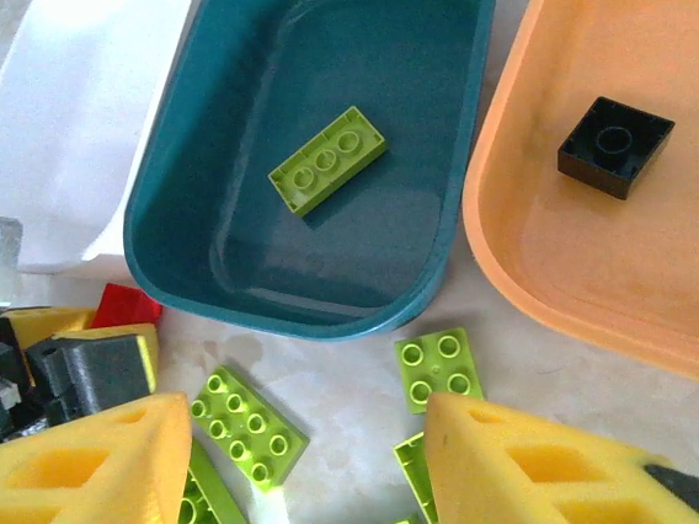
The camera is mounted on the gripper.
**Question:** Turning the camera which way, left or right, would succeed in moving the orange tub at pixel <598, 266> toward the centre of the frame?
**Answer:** Right.

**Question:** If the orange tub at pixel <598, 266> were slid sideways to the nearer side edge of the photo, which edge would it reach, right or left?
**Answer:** Right.

